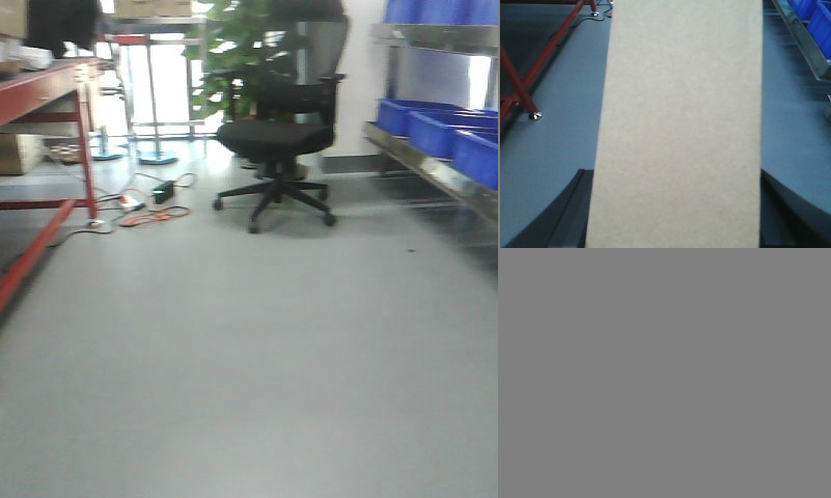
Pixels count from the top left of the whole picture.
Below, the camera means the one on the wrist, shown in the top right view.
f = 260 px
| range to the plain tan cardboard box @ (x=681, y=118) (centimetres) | 7.9 |
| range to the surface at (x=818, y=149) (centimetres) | 121.9 |
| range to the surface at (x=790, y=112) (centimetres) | 138.1 |
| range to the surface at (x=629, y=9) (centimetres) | 8.5 |
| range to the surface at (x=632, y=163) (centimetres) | 7.8 |
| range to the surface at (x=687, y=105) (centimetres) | 8.0 |
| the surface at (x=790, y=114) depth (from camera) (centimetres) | 136.7 |
